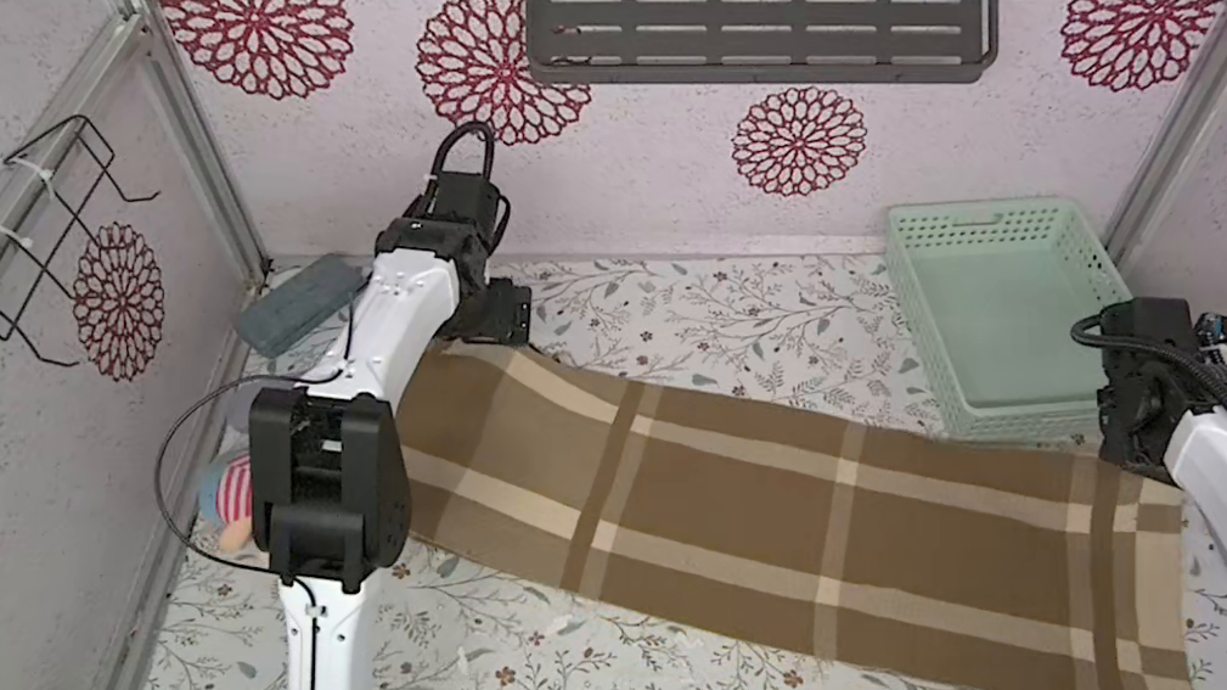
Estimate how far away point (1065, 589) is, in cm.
93.3
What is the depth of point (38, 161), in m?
0.80
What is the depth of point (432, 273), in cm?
72.6
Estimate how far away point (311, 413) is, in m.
0.62
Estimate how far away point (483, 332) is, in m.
0.93
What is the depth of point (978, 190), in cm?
120.4
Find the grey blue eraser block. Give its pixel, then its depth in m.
(290, 310), 1.147 m
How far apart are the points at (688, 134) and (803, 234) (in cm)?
23.8
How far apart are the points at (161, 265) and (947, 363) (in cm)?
91.4
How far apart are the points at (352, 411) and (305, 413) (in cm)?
4.4
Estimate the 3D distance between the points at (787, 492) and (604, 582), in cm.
22.7
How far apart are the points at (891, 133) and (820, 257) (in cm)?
19.6
